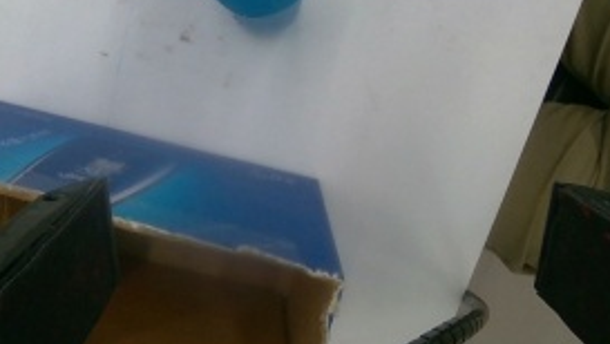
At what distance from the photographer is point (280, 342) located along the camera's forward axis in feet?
1.048

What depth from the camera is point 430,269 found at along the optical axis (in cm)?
39.9

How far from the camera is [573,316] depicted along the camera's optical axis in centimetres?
9.1

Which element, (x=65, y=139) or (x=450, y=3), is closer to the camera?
(x=65, y=139)

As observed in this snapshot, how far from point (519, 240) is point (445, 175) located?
0.212m

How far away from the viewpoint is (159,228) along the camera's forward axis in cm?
19.8

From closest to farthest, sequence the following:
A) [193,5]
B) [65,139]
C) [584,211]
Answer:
[584,211] → [65,139] → [193,5]

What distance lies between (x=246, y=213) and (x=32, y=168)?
0.103 metres

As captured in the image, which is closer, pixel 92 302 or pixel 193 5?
pixel 92 302

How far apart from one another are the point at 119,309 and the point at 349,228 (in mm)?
179

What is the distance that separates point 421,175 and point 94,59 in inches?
10.21

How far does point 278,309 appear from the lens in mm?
361

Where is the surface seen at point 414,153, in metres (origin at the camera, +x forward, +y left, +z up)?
(0.379, -0.084, 0.015)

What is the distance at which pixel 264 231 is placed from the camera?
0.754ft

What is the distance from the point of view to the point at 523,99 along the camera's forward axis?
380 mm

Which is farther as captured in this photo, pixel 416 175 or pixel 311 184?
pixel 416 175

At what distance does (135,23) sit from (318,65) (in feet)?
0.442

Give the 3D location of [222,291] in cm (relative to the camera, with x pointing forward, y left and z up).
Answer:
(36.3, 6.3, -9.0)

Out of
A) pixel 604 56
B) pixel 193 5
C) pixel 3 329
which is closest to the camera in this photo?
pixel 3 329

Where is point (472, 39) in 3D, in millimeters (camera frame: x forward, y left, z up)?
(366, -124, 99)

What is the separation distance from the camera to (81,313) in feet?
0.271

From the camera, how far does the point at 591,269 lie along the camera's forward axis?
0.086 m

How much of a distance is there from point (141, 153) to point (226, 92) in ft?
0.267
